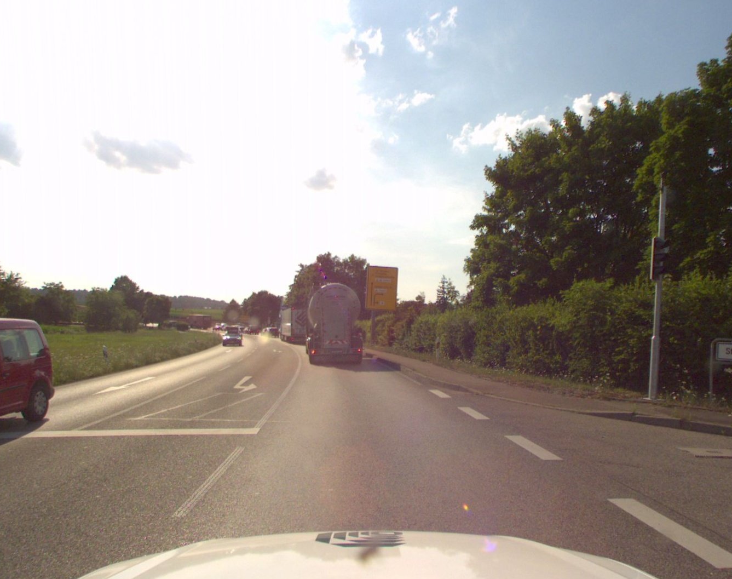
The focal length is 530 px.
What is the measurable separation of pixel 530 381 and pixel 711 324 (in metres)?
4.19

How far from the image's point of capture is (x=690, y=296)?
11618 mm

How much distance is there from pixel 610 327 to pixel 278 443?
9333mm

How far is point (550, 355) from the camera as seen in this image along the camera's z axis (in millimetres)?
14725

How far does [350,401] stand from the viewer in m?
11.6

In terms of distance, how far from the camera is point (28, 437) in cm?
772

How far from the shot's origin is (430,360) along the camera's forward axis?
2346 centimetres

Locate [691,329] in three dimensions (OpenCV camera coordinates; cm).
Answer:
(690, 87, 1146)

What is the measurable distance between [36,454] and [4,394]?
7.42 feet

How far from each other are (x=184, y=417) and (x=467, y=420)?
5.13 meters

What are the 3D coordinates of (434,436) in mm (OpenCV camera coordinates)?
(1013, 2168, 7774)

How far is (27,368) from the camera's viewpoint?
8.92m

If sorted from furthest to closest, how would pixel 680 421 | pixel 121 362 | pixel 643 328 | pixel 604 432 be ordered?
pixel 121 362 > pixel 643 328 > pixel 680 421 > pixel 604 432

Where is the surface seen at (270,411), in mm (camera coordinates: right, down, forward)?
(-1907, 2390, 10311)

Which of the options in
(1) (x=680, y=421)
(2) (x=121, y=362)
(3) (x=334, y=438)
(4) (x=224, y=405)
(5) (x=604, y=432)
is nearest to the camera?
(3) (x=334, y=438)

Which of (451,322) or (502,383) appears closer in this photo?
(502,383)

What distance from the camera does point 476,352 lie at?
2022cm

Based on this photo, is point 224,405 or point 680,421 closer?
point 680,421

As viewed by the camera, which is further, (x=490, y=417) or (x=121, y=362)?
(x=121, y=362)

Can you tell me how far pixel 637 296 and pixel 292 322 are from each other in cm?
4743

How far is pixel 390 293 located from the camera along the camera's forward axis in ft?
143

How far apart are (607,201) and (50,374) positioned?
17.8 meters

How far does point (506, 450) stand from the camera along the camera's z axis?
681 cm
